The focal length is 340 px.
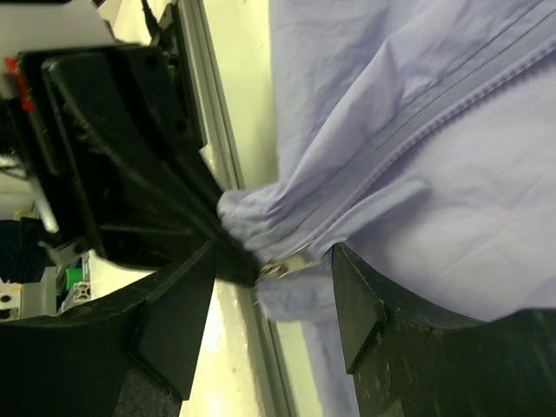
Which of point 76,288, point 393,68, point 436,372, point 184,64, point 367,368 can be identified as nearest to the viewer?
point 436,372

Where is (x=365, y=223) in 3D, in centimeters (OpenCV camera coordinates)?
(3.5, 0.8, 15.0)

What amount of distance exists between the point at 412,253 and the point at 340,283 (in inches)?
1.63

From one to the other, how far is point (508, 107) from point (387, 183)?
5.4 centimetres

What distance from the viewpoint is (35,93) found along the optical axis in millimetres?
132

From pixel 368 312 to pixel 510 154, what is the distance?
8.6 centimetres

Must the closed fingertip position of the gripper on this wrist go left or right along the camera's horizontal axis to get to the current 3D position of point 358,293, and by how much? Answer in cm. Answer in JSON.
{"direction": "right", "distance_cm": 2.6}

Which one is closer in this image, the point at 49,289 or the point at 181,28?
the point at 181,28

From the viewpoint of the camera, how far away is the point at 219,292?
27.2 cm

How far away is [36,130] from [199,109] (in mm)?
192

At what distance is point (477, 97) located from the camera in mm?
130

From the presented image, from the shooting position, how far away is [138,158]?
5.78 inches

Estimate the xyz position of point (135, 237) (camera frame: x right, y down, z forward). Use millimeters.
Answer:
(-76, 16, 170)

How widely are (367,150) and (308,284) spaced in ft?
0.213

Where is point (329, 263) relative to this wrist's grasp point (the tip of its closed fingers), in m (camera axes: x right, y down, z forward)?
(0.026, 0.007, 0.006)

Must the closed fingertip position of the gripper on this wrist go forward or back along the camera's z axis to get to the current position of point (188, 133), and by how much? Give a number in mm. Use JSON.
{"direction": "forward", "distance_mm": 23}

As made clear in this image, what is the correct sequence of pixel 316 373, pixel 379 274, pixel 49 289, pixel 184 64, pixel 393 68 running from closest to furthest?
pixel 379 274 < pixel 393 68 < pixel 316 373 < pixel 184 64 < pixel 49 289

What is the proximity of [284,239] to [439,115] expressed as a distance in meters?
0.083

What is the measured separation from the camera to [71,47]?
0.477 ft

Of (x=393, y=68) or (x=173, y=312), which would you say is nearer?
(x=173, y=312)

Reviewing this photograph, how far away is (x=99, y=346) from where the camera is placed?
5.8 cm

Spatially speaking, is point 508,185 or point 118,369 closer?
point 118,369

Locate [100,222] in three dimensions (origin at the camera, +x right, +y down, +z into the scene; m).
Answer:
(-0.088, 0.008, 0.160)

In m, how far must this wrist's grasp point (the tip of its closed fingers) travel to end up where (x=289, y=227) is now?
0.012

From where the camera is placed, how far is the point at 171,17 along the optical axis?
0.368 metres

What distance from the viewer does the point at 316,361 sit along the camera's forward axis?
0.630ft

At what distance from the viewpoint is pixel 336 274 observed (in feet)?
0.447
